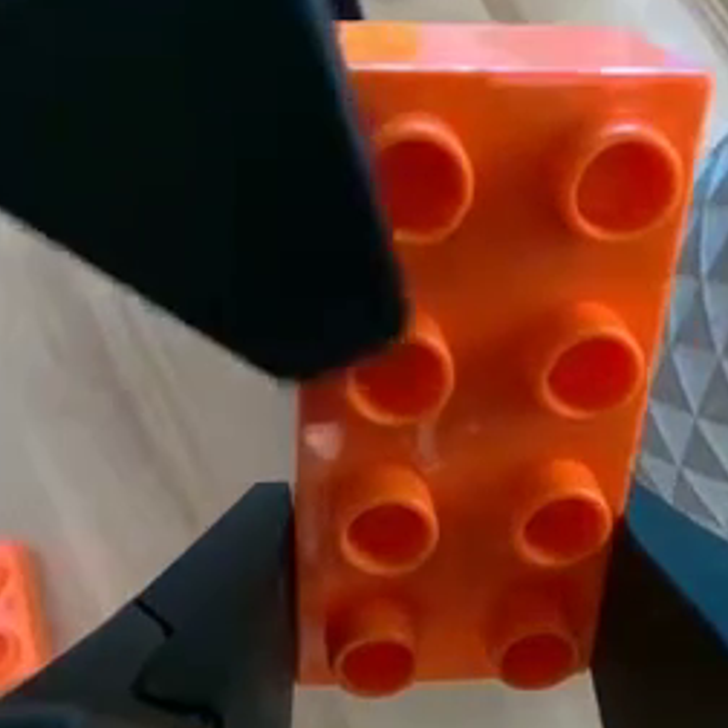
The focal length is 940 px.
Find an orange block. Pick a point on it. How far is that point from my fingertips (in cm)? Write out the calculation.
Where the fingertips would meet: pixel (430, 517), depth ≈ 10.9 cm
Orange block: pixel (498, 356), depth ≈ 8.0 cm
Ahead = object depth - fingertip depth = 8.0 - 10.9 = -2.9 cm
Right of the fingertips ≈ 0.3 cm
Down from the fingertips ≈ -1.9 cm
Distance = √(ahead² + right² + down²) = √((-2.9)² + 0.3² + (-1.9)²) = 3.5 cm
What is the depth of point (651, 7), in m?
0.31
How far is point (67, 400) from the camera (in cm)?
24.8
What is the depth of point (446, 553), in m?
0.09
